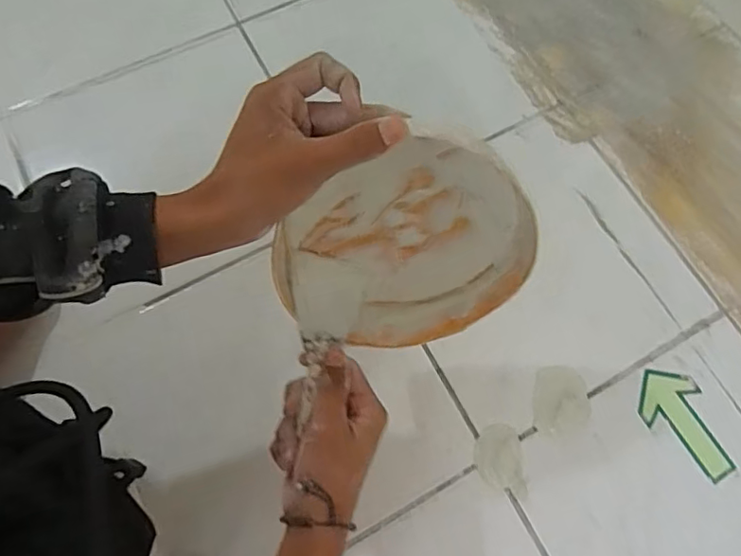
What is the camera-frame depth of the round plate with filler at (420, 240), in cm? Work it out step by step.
Edges: (273, 240), (537, 240)
True span parallel to the image plane ≈ 20.9 cm
Apparent span = 537 - 273 = 264 px
Focal length ≈ 550 px
Depth = focal length * true span / apparent span = 550 * 20.9 / 264 = 43.5 cm
